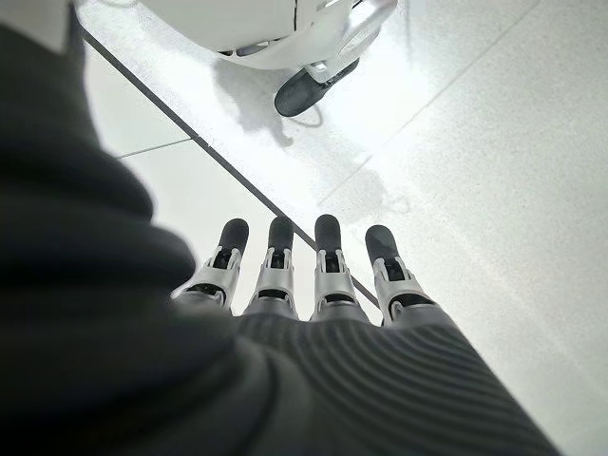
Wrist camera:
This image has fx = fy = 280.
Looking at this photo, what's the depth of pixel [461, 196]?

61.3 centimeters

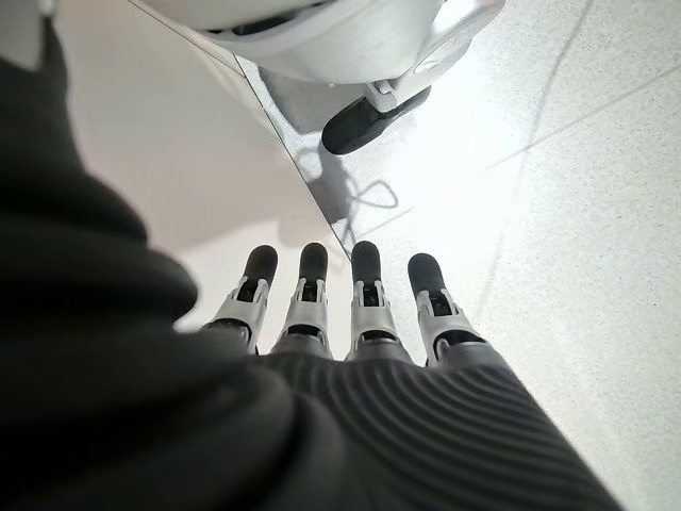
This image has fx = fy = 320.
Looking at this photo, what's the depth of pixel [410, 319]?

57.4 centimeters

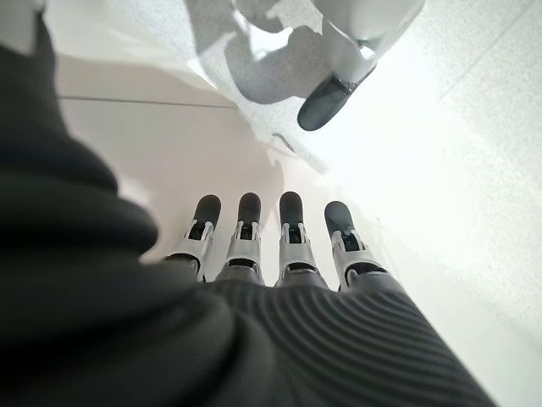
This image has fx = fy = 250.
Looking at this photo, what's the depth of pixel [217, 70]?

51.9 centimeters

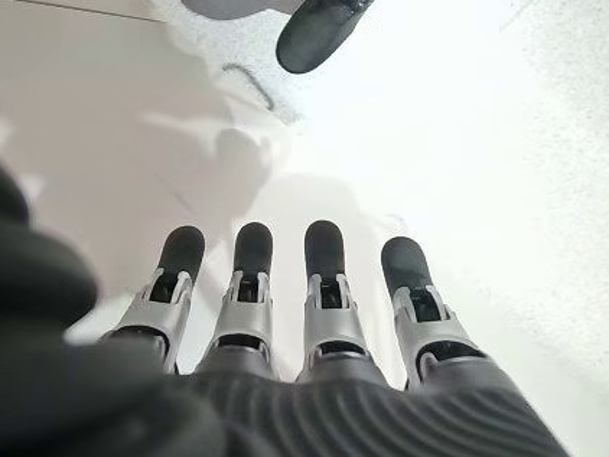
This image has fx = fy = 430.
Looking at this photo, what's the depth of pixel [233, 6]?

53.7 centimeters

